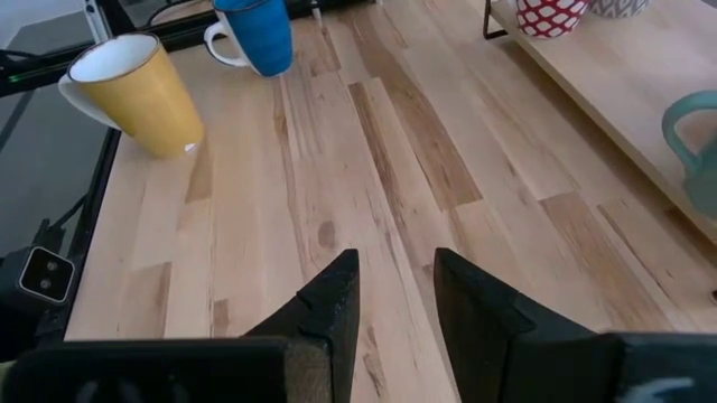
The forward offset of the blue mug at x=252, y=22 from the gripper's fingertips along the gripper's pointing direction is 40.3 centimeters.
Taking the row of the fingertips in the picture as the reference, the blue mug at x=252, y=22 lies above it.
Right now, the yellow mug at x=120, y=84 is 38.0 centimeters from the gripper tips.
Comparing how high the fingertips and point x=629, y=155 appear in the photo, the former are lower.
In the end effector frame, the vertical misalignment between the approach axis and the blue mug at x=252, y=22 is 10.7 centimeters up.
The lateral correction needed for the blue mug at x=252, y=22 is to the left.
